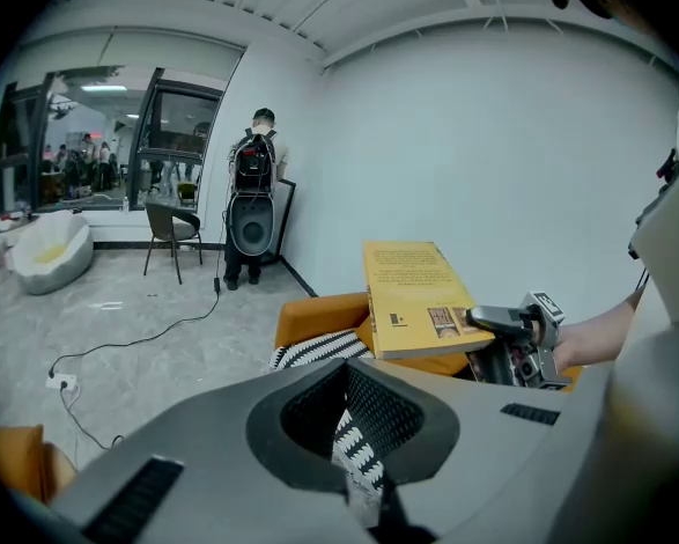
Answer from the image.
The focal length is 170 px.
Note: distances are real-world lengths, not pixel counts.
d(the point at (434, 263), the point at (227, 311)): 1.359 m
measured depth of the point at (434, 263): 0.303 m
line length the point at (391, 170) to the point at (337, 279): 0.911 m
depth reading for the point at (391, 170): 1.036 m
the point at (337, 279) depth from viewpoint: 1.438 m
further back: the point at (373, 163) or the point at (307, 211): The point at (307, 211)
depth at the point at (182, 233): 1.173 m
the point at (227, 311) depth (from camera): 1.154 m
